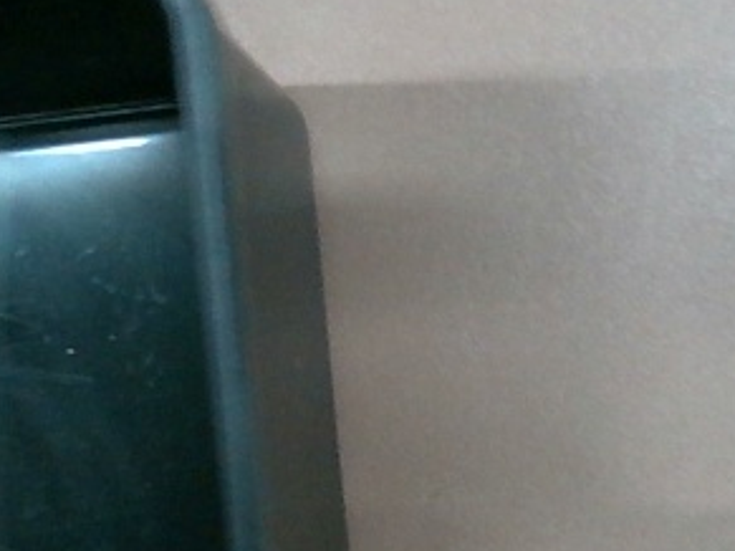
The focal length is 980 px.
1. I want to know how far the surface at (49,109) is from the camera. [metres]
0.205
2. At which pixel can you see any box wall, and how far away, in metres? Write NOT_FOUND for anything that's not in the picture.
(258,281), 0.136 m
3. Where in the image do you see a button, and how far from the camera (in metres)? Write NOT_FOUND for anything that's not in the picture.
NOT_FOUND
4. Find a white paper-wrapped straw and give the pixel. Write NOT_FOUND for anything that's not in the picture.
NOT_FOUND
5. how far is it the surface at (632,491) to the surface at (215,451)
[metres]
0.090
